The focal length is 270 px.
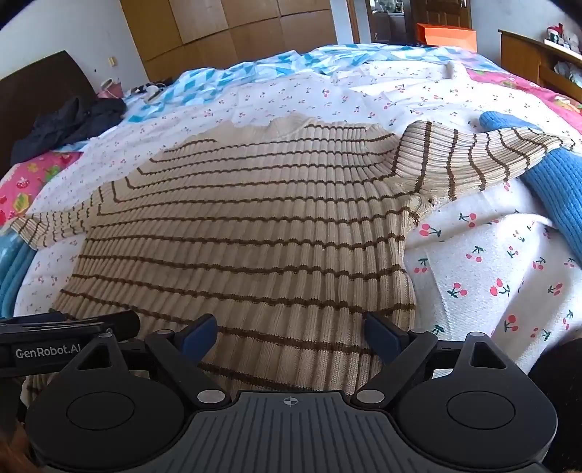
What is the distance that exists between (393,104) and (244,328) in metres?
0.33

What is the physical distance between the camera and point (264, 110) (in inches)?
17.31

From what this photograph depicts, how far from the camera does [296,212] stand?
0.758 feet

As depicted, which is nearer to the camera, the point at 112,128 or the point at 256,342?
the point at 256,342

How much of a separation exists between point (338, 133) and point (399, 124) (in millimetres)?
80

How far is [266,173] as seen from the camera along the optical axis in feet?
0.93

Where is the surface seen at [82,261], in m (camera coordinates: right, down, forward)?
(-0.245, 0.012, 0.249)

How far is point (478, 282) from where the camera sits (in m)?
0.14

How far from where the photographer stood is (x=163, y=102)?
2.556 feet

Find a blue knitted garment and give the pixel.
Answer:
(546,182)

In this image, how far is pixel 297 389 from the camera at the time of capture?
0.13 m

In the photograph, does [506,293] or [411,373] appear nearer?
[411,373]

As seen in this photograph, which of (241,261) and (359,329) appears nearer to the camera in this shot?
(359,329)

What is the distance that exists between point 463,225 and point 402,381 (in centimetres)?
17.4

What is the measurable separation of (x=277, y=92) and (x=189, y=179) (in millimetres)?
292

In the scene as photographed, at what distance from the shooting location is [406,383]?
6.0 centimetres

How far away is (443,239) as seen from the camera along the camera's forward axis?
187 millimetres

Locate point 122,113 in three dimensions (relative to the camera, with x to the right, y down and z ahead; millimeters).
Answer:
(-724, -590, 886)
